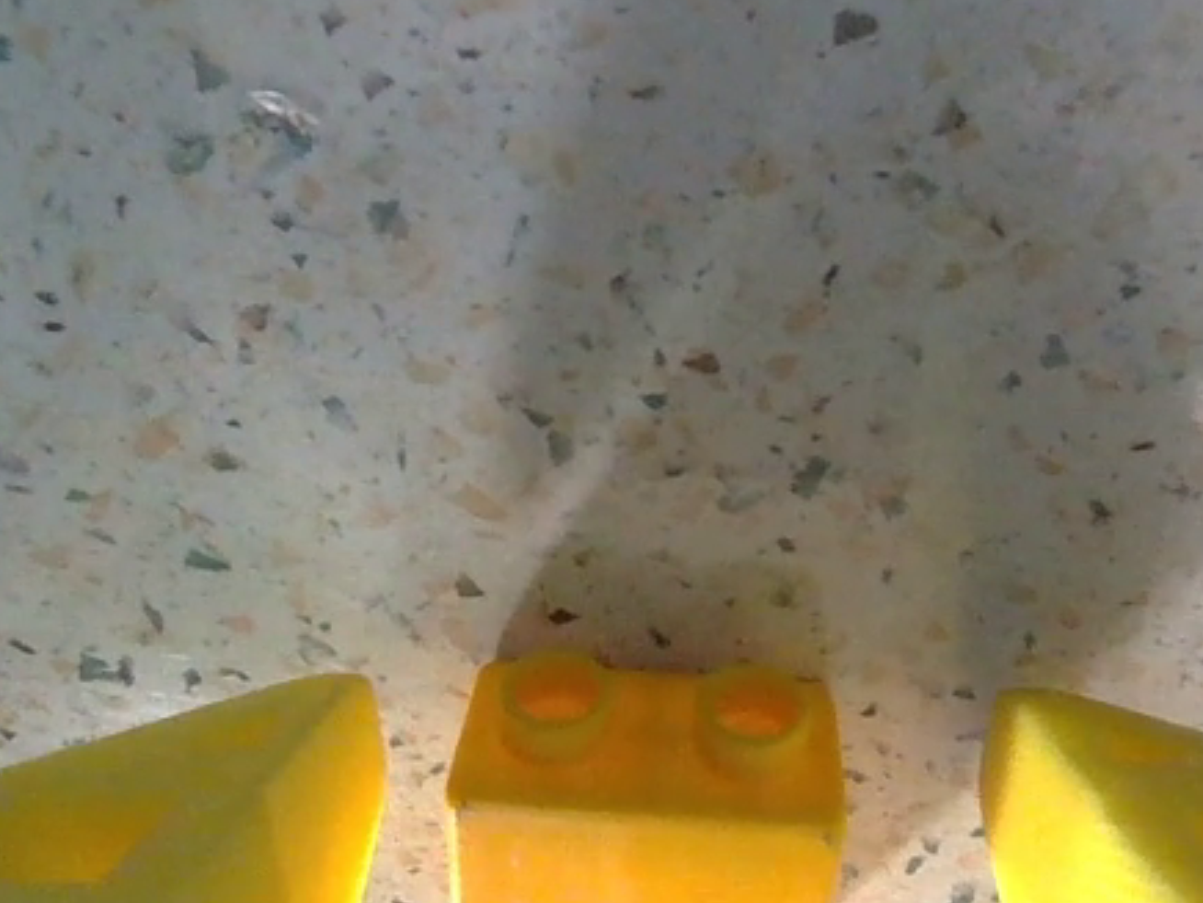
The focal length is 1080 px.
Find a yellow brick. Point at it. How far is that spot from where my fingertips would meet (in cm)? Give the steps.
Where the fingertips would meet: at (679, 741), depth ≈ 9.3 cm
Yellow brick: at (644, 818), depth ≈ 8.3 cm
Ahead = object depth − fingertip depth = 8.3 − 9.3 = -1.0 cm
Right of the fingertips ≈ -0.3 cm
Down from the fingertips ≈ 0.2 cm
Distance = √(ahead² + right² + down²) = √((-1.0)² + (-0.3)² + 0.2²) = 1.1 cm
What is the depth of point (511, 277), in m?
0.080
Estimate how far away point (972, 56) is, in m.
0.071
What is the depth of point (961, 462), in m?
0.085
